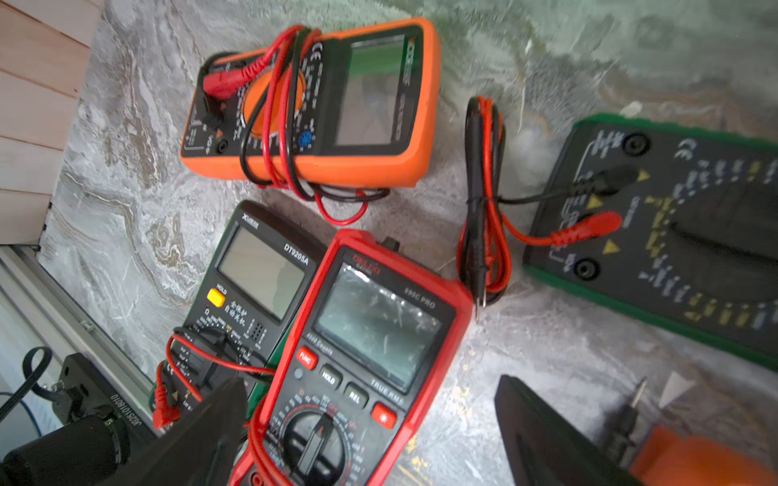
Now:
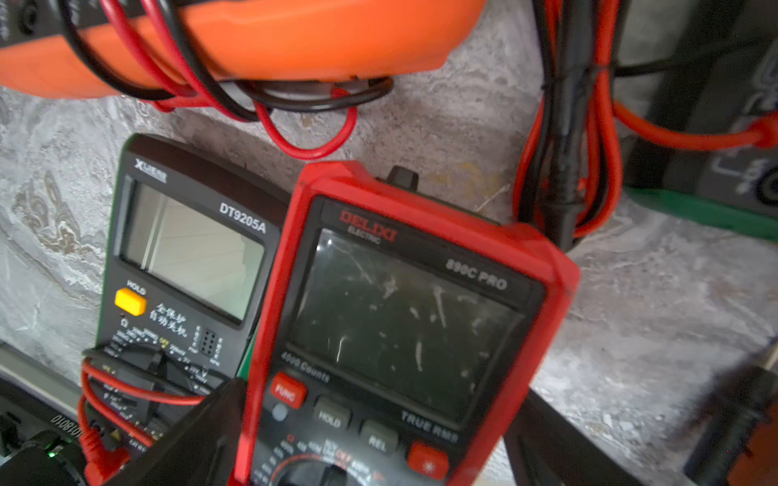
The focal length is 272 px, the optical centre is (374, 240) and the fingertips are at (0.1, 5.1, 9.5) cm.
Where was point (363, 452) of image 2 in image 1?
[345, 406]
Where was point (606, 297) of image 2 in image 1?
[522, 339]
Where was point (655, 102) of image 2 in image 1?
[535, 217]
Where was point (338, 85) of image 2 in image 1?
[360, 189]
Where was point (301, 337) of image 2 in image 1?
[320, 325]
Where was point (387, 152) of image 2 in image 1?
[386, 227]
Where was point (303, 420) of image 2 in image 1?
[312, 380]
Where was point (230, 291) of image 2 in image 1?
[277, 299]
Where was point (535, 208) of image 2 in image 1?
[466, 269]
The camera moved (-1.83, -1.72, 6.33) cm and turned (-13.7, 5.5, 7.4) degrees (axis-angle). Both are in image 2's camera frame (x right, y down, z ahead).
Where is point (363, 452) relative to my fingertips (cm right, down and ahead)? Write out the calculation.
In image 1: (345, 406)
Lens distortion: small
Without the rotation = (345, 406) rotated by (13.7, -5.5, -7.4) degrees = (338, 332)
Parallax in y = 332 − 452 = -120 px
Pixels from centre = 332 − 240 = 92 px
Depth = (focal length × move down − pixels from centre × move ahead) ÷ parallax = (272 × (-1.72) − 92 × 6.33) ÷ (-120) = (-467.84 − 582.36) ÷ (-120) = -1050.2 ÷ (-120) = 8.8 cm
Right of the camera ≈ -0.4 cm
Down from the camera ≈ 6.4 cm
From the fingertips = (right, down, depth) − fingertips = (-0.4, 6.4, 8.8) − (0.1, 5.1, 9.5) = (-0.5, 1.3, -0.7) cm
Between the fingers? yes
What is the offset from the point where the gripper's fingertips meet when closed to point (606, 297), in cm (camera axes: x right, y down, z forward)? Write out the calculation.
In image 1: (522, 339)
Lens distortion: small
Without the rotation = (522, 339) rotated by (13.7, -5.5, -7.4) degrees = (490, 251)
Parallax in x = 490 − 606 = -116 px
Pixels from centre = 490 − 374 = 116 px
Depth = (focal length × move right − pixels from centre × move ahead) ÷ parallax = (272 × (-1.83) − 116 × 6.33) ÷ (-116) = (-497.76 − 734.28) ÷ (-116) = -1232.04 ÷ (-116) = 10.6 cm
Right of the camera = (x − centre x) × depth ÷ focal length = (606 − 374) × 10.6 ÷ 272 = 9.0 cm
Down from the camera = (y − centre y) × depth ÷ focal length = (297 − 240) × 10.6 ÷ 272 = 2.2 cm
From the fingertips = (right, down, depth) − fingertips = (9.0, 2.2, 10.6) − (0.1, 5.1, 9.5) = (8.9, -2.9, 1.1) cm
Between the fingers? no
